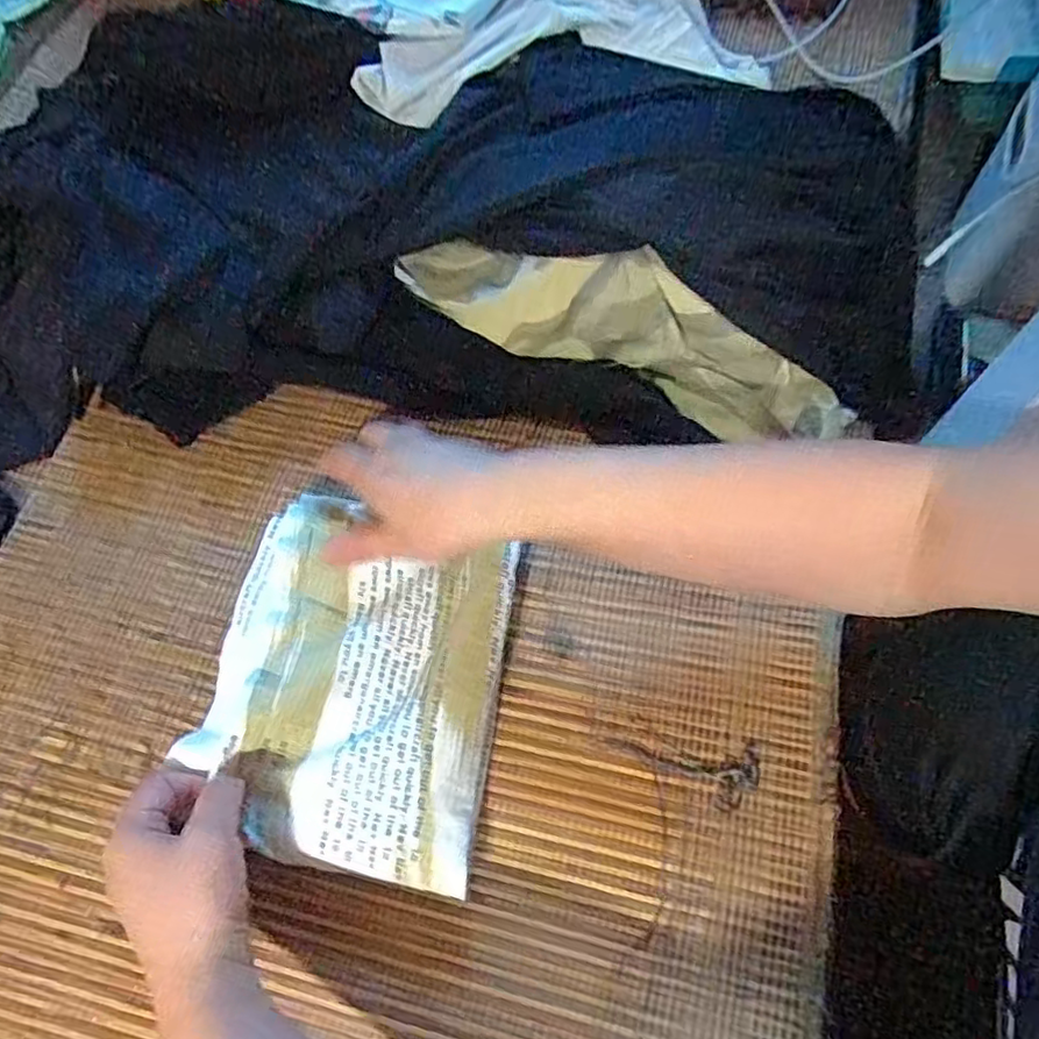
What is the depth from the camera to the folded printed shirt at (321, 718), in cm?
37.7
